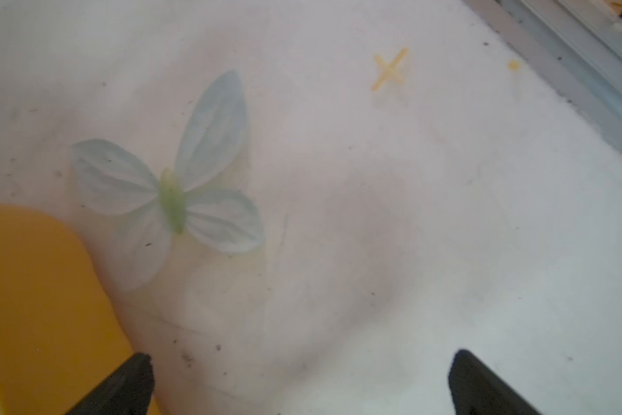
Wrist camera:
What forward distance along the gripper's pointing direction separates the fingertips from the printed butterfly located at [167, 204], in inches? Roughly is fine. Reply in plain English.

The forward distance from the fingertips along the approach axis to the printed butterfly located at [167, 204] is 3 inches.

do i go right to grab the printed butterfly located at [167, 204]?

No.

